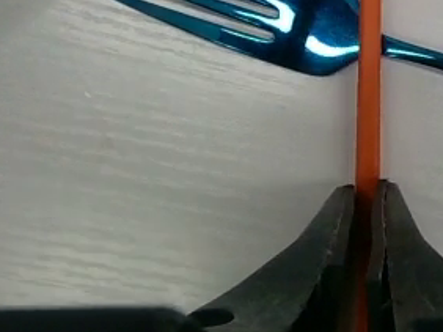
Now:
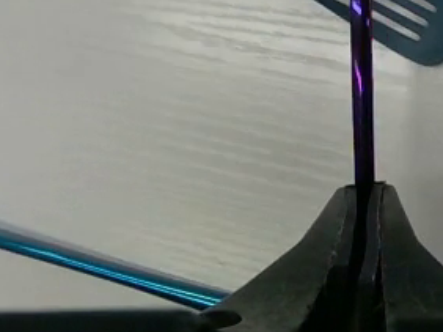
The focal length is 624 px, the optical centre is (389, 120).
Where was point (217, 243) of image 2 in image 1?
out of view
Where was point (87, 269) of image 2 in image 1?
out of view
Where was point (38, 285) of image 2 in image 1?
out of view
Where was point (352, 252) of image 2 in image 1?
on the gripper
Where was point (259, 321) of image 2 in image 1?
on the gripper
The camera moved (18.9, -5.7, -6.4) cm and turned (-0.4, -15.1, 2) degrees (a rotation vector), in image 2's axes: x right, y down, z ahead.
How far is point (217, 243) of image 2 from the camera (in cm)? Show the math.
Match in image 1: out of view, so can't triangulate
Depth by eye ~ 19.7 cm
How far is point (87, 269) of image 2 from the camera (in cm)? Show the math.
Match in image 1: out of view, so can't triangulate
Depth by eye ~ 20.5 cm
